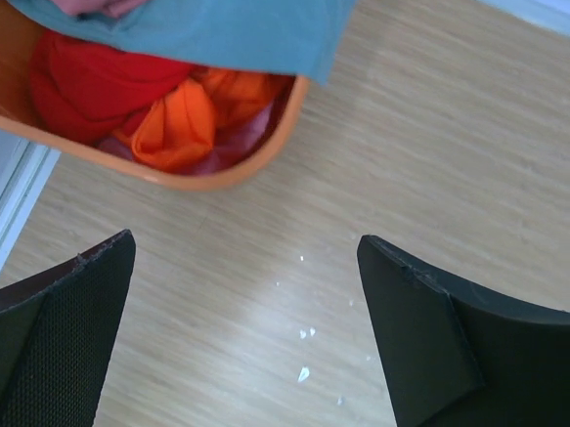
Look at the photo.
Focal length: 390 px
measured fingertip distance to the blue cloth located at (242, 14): 18.3 centimeters
